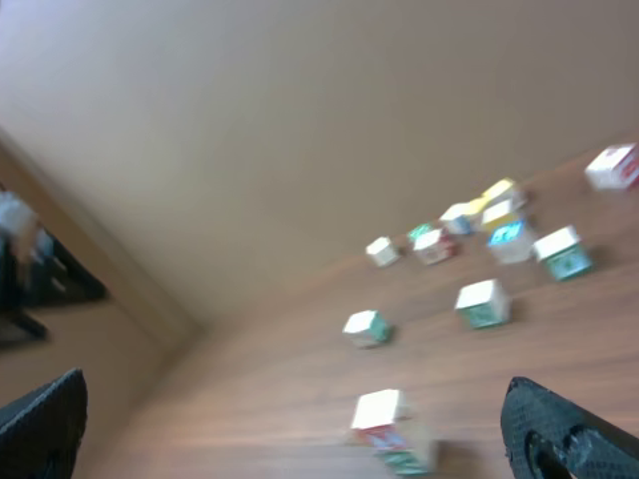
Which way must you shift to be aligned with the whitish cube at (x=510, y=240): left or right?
right
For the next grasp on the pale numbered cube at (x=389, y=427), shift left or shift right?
right
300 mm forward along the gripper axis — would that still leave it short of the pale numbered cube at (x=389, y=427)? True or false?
false
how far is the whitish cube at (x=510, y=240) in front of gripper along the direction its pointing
32.8 cm
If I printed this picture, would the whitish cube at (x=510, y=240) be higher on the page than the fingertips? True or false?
true
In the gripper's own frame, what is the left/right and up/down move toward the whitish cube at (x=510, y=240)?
21.7 cm right, then 11.2 cm down
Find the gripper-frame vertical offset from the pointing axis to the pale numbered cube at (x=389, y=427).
17.9 cm down
